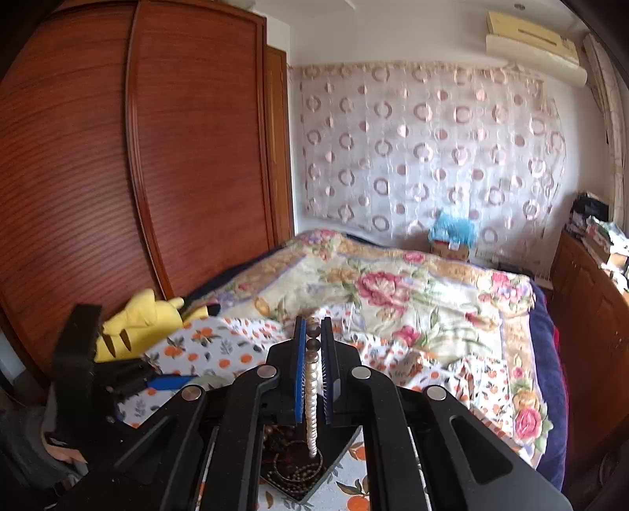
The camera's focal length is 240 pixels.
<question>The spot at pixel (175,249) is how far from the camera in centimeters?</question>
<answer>87.6cm</answer>
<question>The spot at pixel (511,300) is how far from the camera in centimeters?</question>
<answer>85.5cm</answer>
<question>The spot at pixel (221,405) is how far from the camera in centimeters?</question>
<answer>6.9cm</answer>
